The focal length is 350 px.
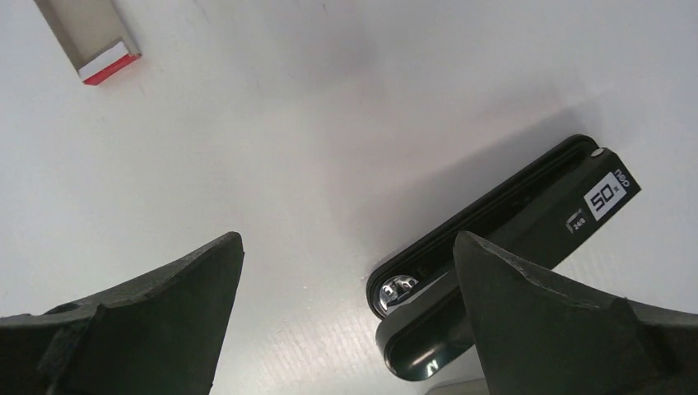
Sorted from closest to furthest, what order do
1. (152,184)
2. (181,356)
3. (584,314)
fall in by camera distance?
(584,314) → (181,356) → (152,184)

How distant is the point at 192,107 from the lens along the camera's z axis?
216 millimetres

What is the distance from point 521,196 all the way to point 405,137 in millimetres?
72

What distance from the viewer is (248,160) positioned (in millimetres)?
218

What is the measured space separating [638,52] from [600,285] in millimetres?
129

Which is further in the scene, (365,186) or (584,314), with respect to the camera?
(365,186)

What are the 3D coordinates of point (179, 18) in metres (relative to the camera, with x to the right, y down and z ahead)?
(-0.101, -0.105, 0.205)

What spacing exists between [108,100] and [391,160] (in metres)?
0.182

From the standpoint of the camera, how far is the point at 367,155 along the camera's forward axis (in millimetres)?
209

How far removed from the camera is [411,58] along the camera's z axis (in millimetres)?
194

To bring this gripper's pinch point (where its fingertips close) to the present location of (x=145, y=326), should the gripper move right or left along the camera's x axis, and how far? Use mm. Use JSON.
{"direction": "left", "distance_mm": 44}

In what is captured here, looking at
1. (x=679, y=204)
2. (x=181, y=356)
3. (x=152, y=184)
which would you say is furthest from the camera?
(x=152, y=184)

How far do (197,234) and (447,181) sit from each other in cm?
16.4

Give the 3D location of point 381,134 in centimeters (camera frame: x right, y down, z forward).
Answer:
(1.7, -3.7, 20.5)

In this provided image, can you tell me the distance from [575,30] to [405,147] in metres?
0.105

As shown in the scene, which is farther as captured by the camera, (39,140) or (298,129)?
(39,140)

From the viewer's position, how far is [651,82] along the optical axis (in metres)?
0.181

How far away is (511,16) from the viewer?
18.3 cm

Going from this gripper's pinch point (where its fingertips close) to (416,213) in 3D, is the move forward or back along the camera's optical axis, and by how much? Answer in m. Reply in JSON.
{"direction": "forward", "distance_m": 0.063}

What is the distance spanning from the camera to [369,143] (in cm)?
20.7

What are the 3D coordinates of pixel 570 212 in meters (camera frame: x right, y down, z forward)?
(0.099, 0.007, 0.160)

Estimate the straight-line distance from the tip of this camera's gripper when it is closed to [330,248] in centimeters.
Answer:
7.7

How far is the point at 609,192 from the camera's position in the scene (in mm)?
161

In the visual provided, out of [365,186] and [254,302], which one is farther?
[254,302]

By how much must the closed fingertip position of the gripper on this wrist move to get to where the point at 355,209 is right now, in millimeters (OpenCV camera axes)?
(4, -10, 67)

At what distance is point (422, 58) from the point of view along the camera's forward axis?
193 mm

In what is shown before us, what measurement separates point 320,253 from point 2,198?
0.758 feet
